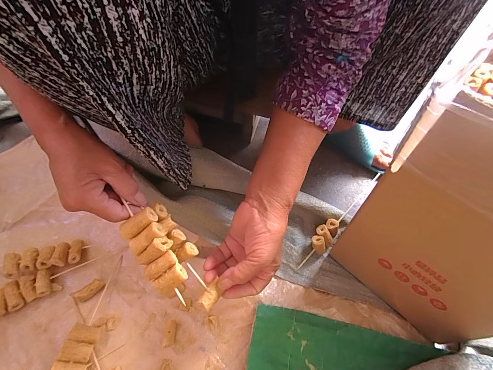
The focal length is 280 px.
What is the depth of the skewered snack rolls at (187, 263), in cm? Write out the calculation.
Edges: (122, 199), (185, 305)
Actual span ≈ 13.9 cm
Apparent span = √((185 − 122)² + (305 − 199)²) = 123 px
Depth = focal length × actual span / apparent span = 280 × 13.9 / 123 = 31.6 cm
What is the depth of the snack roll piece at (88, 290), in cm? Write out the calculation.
Edges: (75, 300), (103, 281)
Actual span ≈ 5.1 cm
Apparent span = √((103 − 75)² + (300 − 281)²) = 34 px
Depth = focal length × actual span / apparent span = 280 × 5.1 / 34 = 42.0 cm
